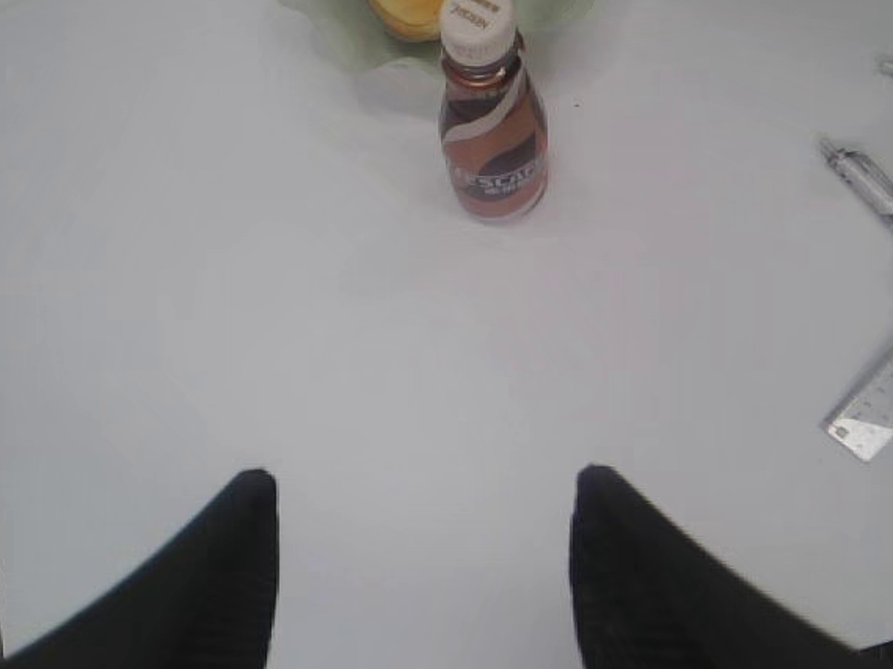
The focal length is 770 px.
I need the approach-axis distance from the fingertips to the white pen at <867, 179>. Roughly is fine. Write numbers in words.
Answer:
thirty-three centimetres
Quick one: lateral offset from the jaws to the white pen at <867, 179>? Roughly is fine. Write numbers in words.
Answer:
twenty-five centimetres right
